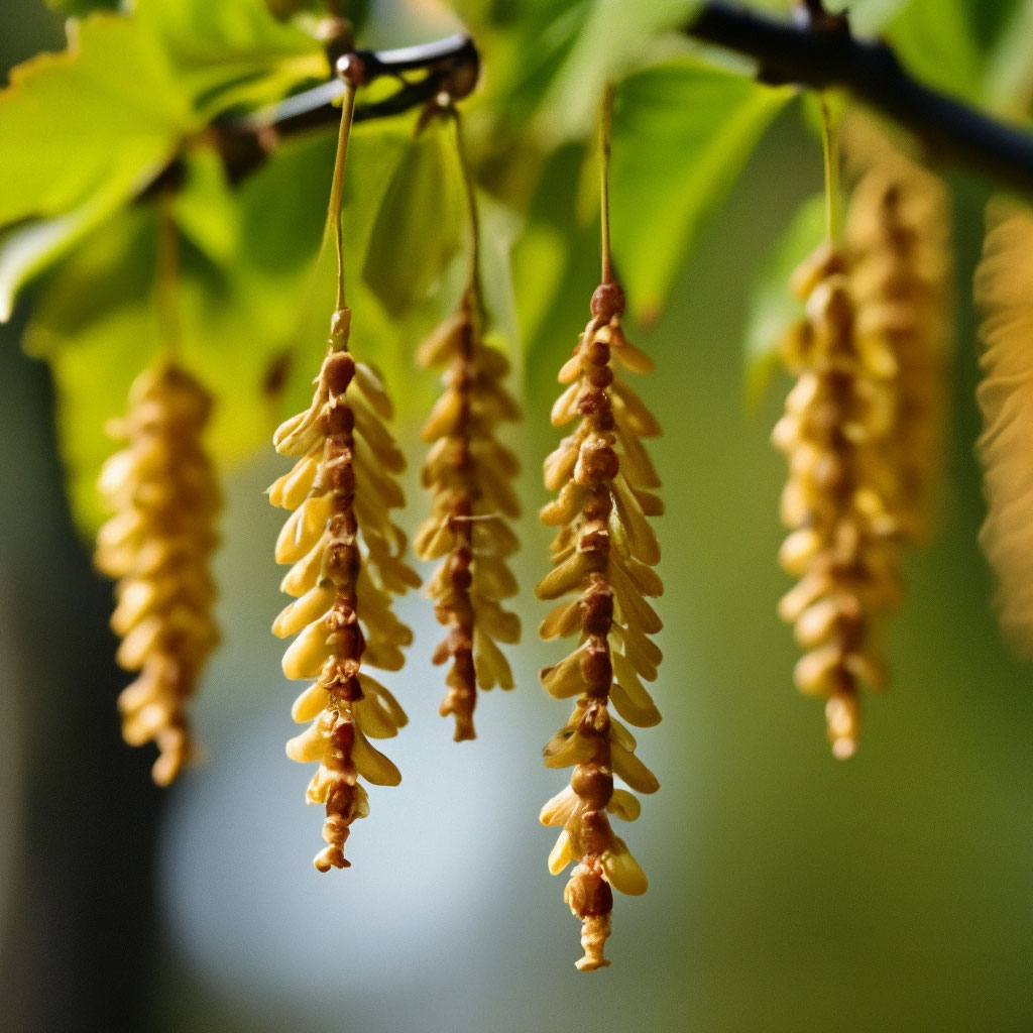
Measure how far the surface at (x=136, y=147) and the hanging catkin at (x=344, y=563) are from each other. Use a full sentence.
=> The vector from the surface at (x=136, y=147) to the hanging catkin at (x=344, y=563) has a length of 3 inches.
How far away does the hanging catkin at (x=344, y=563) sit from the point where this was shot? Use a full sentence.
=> The camera is separated from the hanging catkin at (x=344, y=563) by 5 inches.
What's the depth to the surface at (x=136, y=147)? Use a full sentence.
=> The camera is separated from the surface at (x=136, y=147) by 7 inches.
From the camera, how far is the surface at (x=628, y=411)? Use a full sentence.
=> As far as I can tell, the surface at (x=628, y=411) is 5 inches from the camera.
